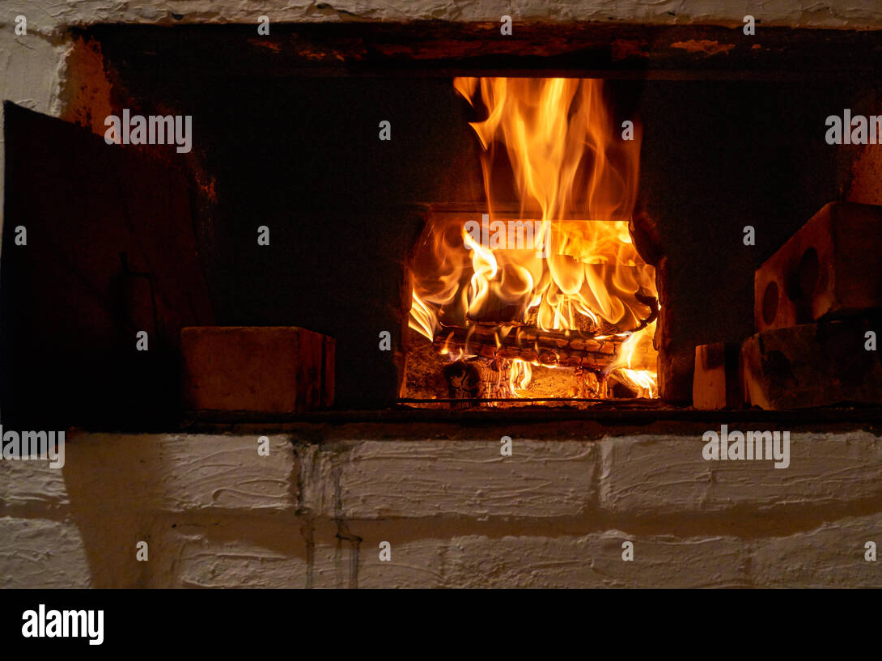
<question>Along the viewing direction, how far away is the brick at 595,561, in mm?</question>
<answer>599 millimetres</answer>
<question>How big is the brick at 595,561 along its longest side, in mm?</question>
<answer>234 millimetres</answer>
